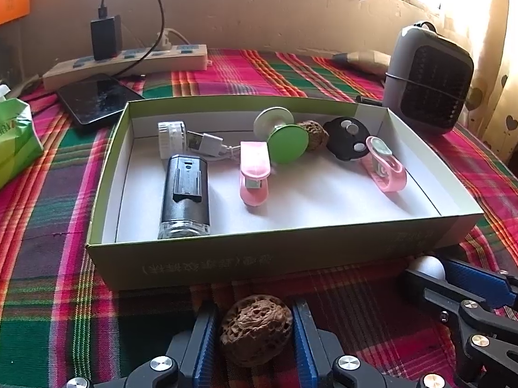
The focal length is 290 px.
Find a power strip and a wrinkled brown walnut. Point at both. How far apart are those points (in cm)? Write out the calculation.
Power strip: pixel (124, 61), depth ≈ 30.9 cm
Wrinkled brown walnut: pixel (256, 331), depth ≈ 9.9 cm
Difference in the image plane ≈ 32.8 cm
Depth difference = 30.9 − 9.9 = 21.0 cm
Total distance = √(difference in the image plane² + depth difference²) = √(32.8² + 21.0²) = 38.9 cm
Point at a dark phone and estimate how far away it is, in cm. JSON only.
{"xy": [99, 100], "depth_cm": 24.8}
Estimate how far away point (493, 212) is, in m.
0.219
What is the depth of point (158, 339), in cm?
11.8
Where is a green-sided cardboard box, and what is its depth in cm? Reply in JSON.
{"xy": [277, 262], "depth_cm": 13.5}
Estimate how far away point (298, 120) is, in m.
0.234
